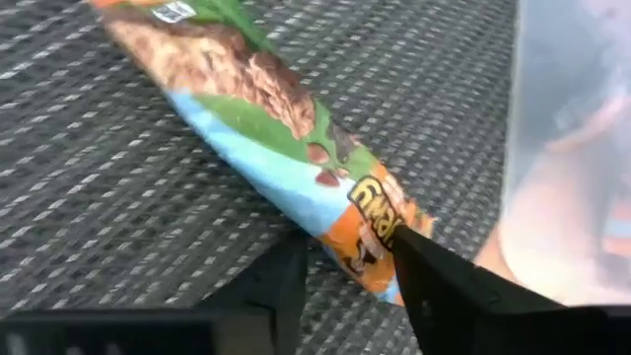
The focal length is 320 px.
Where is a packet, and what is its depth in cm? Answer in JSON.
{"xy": [238, 95], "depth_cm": 8.7}
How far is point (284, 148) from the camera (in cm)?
9.0
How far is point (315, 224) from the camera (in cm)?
9.4
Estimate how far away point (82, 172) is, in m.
0.091
